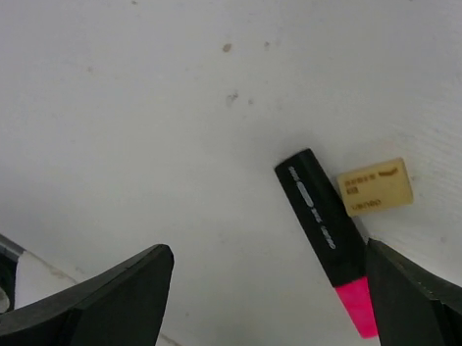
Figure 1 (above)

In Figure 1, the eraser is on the right.
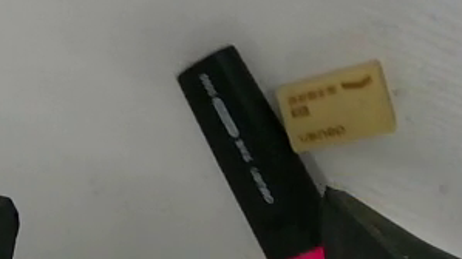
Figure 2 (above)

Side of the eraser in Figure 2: right.
